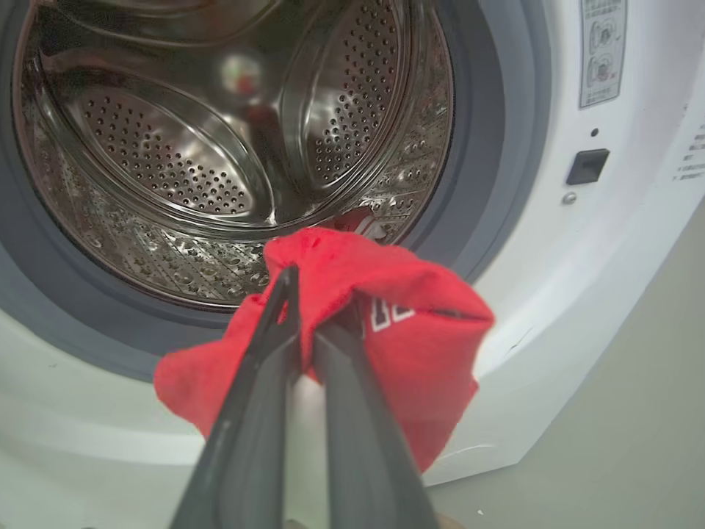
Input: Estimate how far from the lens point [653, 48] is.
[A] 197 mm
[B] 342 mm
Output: [A]
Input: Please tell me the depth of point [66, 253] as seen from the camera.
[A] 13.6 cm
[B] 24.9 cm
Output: [B]
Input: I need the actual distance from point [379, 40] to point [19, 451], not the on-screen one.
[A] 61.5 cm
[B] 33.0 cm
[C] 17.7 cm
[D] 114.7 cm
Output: [A]
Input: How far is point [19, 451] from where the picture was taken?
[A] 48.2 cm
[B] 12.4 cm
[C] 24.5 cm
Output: [C]
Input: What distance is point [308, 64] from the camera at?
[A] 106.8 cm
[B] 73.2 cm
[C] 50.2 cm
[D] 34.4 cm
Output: [C]
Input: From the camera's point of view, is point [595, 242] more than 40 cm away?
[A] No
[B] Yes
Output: [A]
